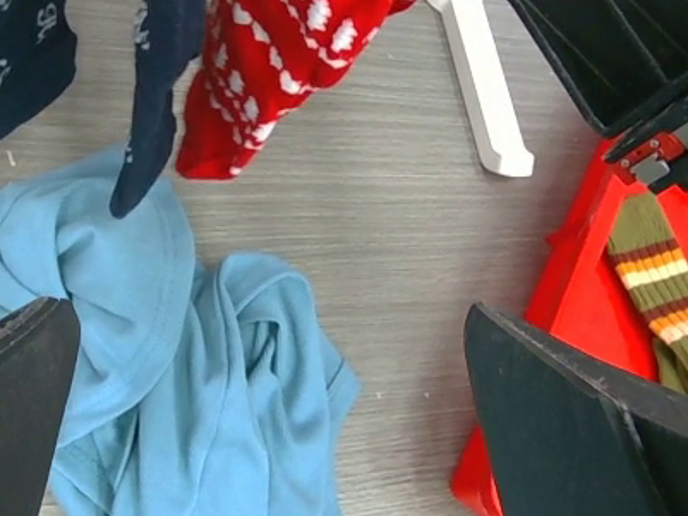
1. Distance of point (532,223) from the lens?
Somewhere near 534 mm.
2. How far apart are point (663,110) and point (531,444) in real space, point to point?
~110 mm
3. Please identify which of point (531,444) and point (500,76) is nearest the camera.
Point (531,444).
